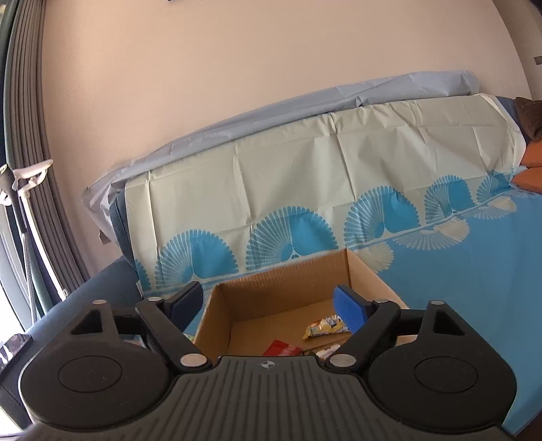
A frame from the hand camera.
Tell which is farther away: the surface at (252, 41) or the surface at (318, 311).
The surface at (252, 41) is farther.
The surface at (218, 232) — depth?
The surface at (218, 232) sits about 739 mm away.
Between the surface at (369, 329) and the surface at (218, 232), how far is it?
Roughly 692 mm.
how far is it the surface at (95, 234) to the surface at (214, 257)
Approximately 676 mm.
